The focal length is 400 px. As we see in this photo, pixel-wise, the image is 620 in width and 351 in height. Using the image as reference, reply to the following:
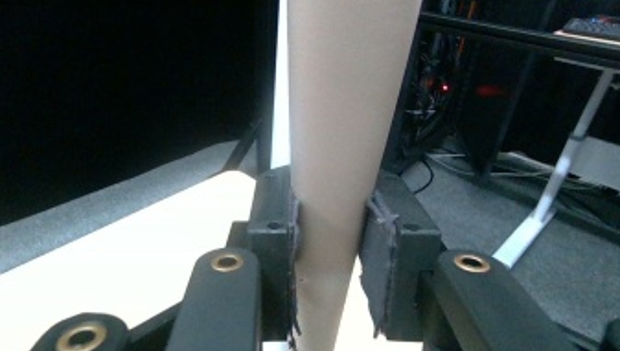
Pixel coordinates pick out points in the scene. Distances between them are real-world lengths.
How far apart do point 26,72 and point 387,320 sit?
139.5 centimetres

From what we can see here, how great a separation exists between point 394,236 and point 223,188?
0.597 meters

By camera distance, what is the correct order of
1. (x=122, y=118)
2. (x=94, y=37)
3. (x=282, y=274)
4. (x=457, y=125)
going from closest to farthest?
1. (x=282, y=274)
2. (x=94, y=37)
3. (x=122, y=118)
4. (x=457, y=125)

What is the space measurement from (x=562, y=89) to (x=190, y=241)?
1.805 m

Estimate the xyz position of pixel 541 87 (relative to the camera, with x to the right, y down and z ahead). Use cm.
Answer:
(101.6, -38.7, 182.0)

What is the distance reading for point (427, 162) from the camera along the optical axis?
194.7cm

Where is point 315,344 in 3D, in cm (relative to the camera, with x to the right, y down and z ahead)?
(0.2, 5.0, 11.8)

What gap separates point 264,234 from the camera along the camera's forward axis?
74mm

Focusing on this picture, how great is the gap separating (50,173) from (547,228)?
5.910 ft

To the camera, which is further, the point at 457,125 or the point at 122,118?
the point at 457,125

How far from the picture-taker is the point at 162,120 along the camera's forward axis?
1518 millimetres

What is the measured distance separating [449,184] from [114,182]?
1389 millimetres

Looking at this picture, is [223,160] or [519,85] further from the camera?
[223,160]

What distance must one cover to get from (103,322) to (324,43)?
0.055m

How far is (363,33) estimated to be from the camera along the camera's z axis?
6.5 cm

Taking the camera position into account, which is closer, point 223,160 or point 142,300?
point 142,300

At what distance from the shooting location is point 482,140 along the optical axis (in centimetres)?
177.9

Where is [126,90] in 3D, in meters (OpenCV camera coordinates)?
(-0.645, -0.297, 1.368)

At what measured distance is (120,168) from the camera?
1.477 m

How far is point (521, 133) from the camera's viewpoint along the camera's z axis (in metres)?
1.952

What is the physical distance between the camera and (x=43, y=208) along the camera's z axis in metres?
1.329

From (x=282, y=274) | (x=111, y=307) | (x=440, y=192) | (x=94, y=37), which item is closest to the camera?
(x=282, y=274)

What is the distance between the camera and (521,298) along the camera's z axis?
2.45 inches
